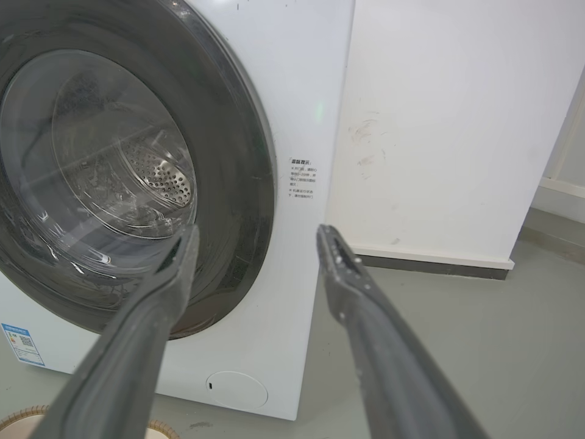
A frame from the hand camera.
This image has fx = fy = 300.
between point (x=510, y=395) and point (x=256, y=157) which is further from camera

point (x=510, y=395)

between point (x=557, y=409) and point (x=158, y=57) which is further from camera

point (x=557, y=409)

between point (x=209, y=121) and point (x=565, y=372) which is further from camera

point (x=565, y=372)

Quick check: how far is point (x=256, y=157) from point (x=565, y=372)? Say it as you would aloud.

ninety-two centimetres

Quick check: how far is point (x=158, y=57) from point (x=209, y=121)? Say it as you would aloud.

eight centimetres

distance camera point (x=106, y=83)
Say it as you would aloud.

thirty-four centimetres

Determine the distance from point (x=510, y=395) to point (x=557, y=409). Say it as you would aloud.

nine centimetres

